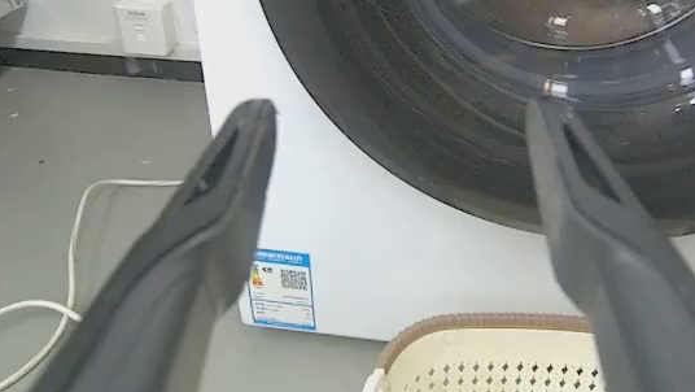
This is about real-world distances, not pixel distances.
Question: The spot at pixel (x=354, y=64) is how far from the spot at pixel (x=333, y=143)? Round it. Tell me briefly.
Answer: Roughly 10 centimetres in a straight line.

Question: Of the spot at pixel (x=471, y=358) and the spot at pixel (x=576, y=78), which sits deeper in the scene? Answer in a sentence.
Answer: The more distant is the spot at pixel (x=471, y=358).

Question: How long would a straight line from the spot at pixel (x=553, y=325) to the spot at pixel (x=358, y=327) be? Round it. Answer in a sentence.
Answer: It comes to 22 centimetres.

Question: If I'm looking through this camera, how far away is the spot at pixel (x=381, y=361)? Round it. Answer in a sentence.
Answer: It's 52 centimetres away.

